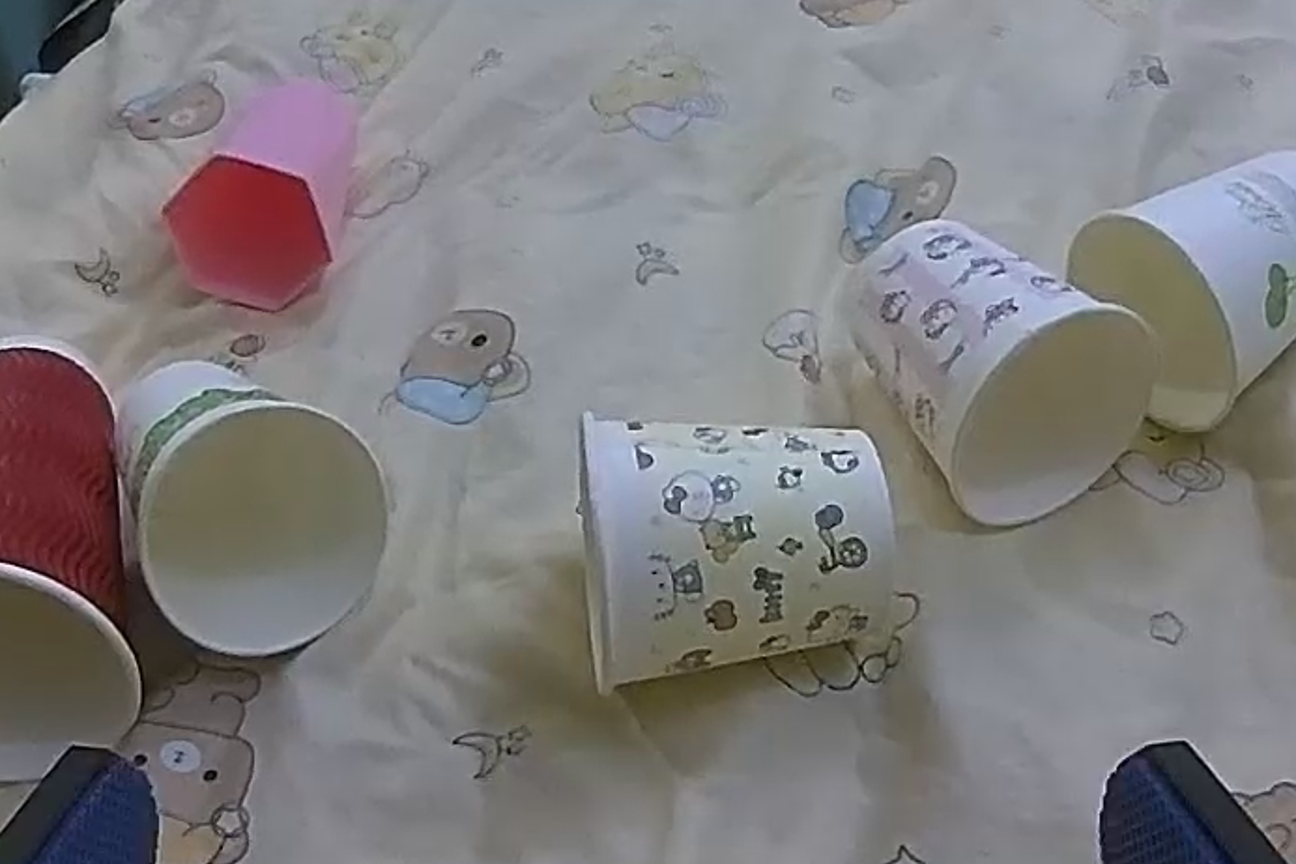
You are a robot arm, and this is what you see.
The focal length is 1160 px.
> Which direction should a lid resting on the patterned cup at 730,539 be shifted in the image to cover the pink hexagonal cup at 253,227 instead, left or right? Return JSON.
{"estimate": "left"}
> If the patterned cup at 730,539 were knocked directly away from the pink hexagonal cup at 253,227, would it slide toward the left or right edge of the picture? Return JSON.
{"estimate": "right"}
